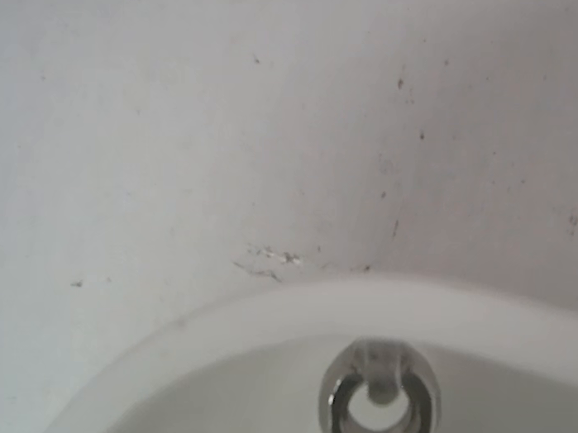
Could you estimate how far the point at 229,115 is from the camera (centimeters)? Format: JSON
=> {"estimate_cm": 12.7}
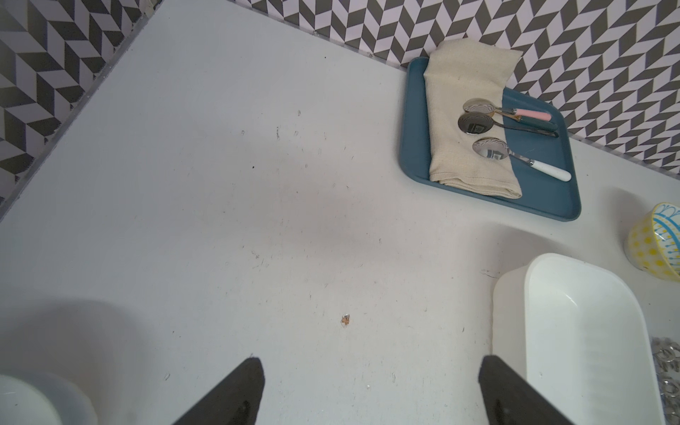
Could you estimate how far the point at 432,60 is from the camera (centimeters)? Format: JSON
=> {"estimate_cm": 38.8}
